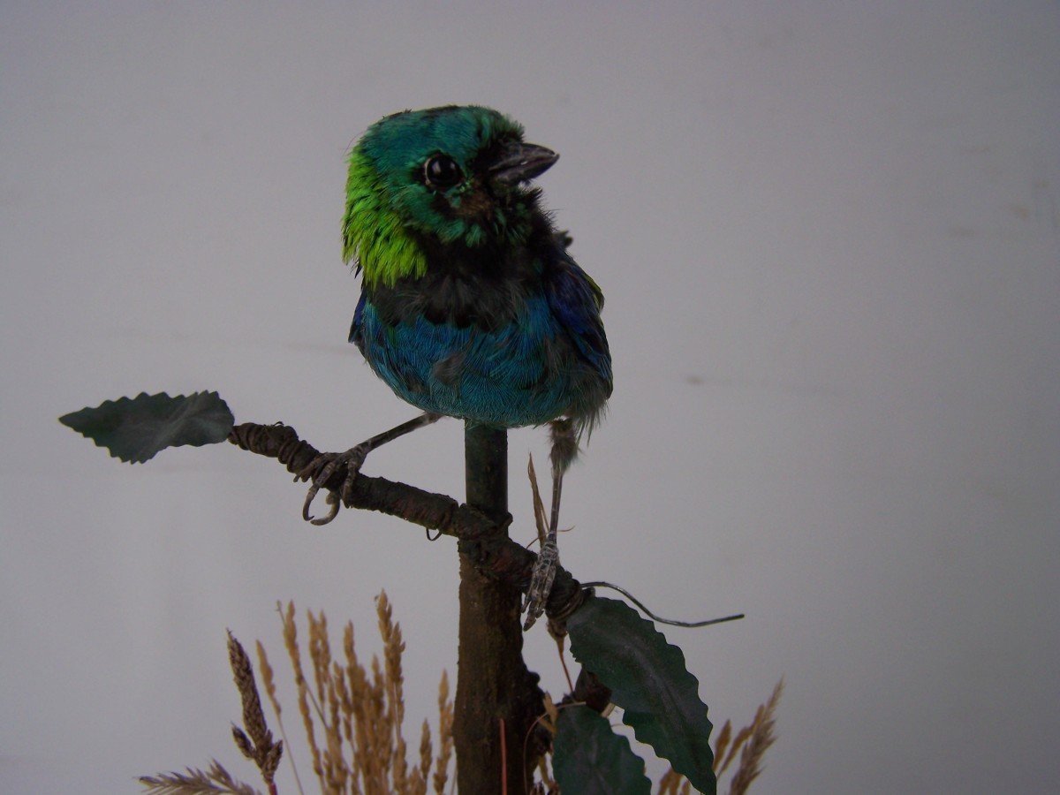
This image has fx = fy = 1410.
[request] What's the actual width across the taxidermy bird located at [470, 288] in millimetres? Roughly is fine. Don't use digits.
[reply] thirty-three millimetres
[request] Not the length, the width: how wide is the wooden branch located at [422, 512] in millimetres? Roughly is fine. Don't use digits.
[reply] five millimetres
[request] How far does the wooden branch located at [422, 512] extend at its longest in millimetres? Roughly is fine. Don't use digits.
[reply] fifty-six millimetres
